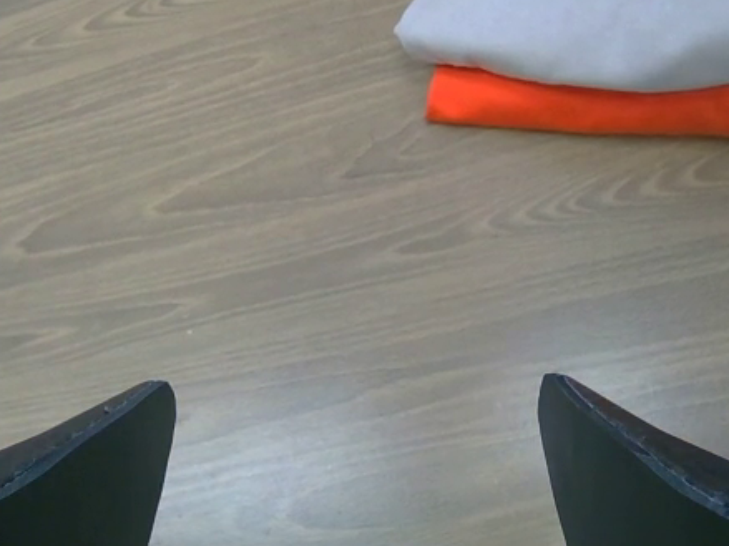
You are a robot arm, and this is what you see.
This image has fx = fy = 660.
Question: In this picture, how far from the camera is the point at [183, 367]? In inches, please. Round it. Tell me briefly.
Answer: The camera is 16 in from the point at [183, 367].

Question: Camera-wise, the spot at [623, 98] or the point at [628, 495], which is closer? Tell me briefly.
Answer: The point at [628, 495] is closer.

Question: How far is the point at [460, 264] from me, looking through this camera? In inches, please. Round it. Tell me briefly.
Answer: Depth: 15 in.

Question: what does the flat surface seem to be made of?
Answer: it looks like wood, or something with a wood-grain finish.

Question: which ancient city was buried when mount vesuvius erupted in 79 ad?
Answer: pompeii

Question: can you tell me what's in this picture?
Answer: a wood-grain surface with folded grey and orange fabric at the top right, and two dark gripper fingers at the bottom corners.

